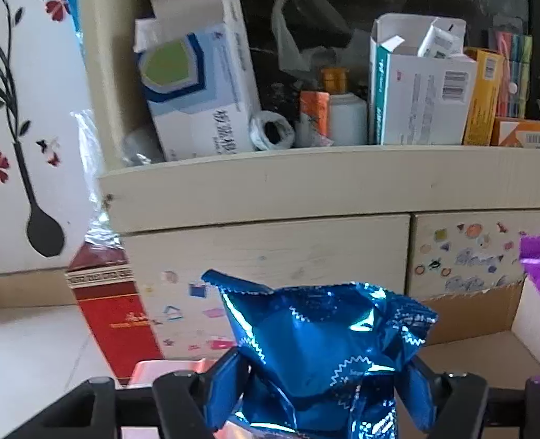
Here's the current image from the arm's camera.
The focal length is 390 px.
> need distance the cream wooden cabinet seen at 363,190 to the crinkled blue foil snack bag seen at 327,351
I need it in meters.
0.21m or so.
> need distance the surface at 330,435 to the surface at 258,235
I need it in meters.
0.23m or so.
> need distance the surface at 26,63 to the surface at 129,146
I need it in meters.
0.66m or so.
